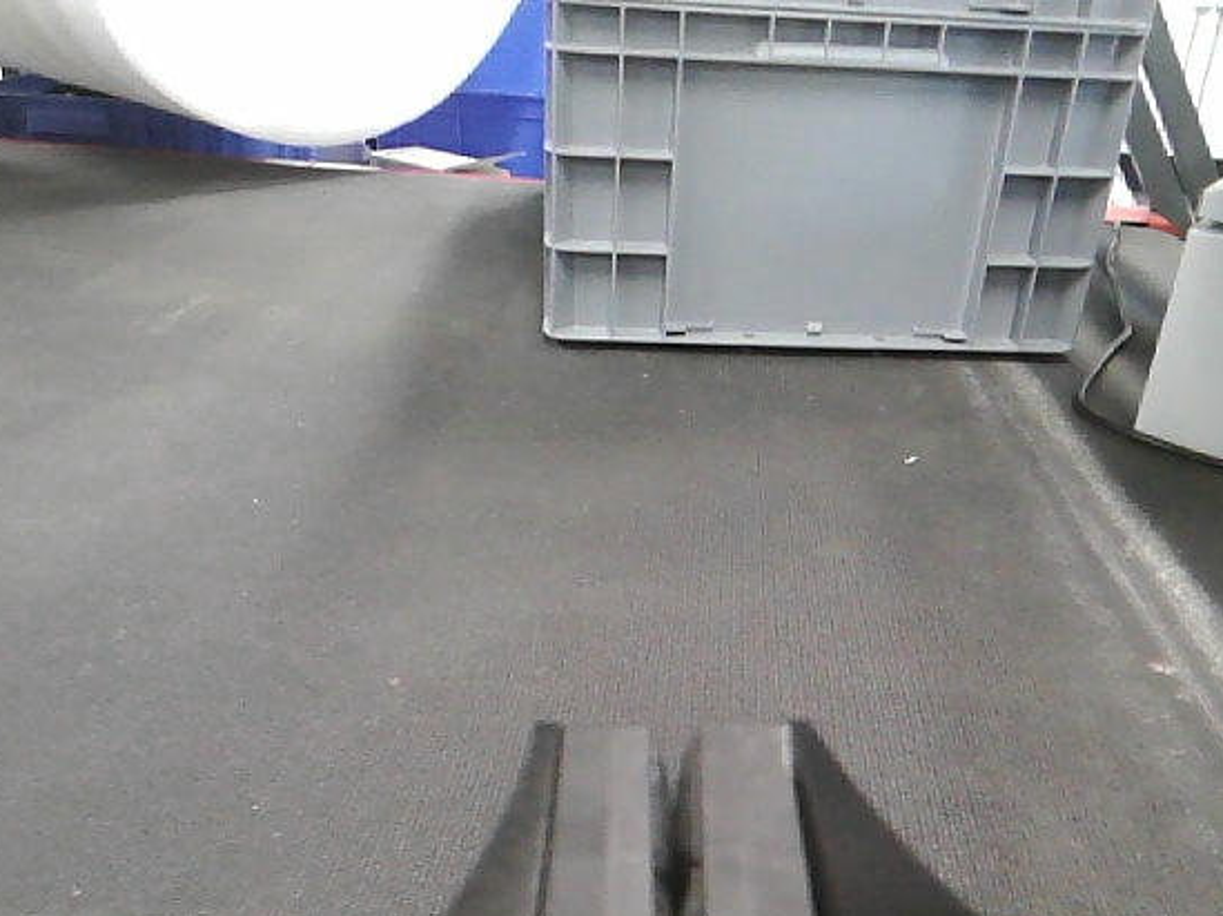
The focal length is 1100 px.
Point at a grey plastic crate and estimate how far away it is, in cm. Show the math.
Position in the image: (876, 177)
Opposite edges: (549, 166), (1110, 176)
Apparent size = √((1110 − 549)² + (176 − 166)²) = 561 px
Physical size ≈ 37.8 cm
Distance from the camera = focal length × physical size ÷ apparent size = 1100 × 37.8 ÷ 561 = 74.1 cm
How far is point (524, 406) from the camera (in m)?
0.69
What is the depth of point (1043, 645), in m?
0.47
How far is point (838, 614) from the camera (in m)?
0.49
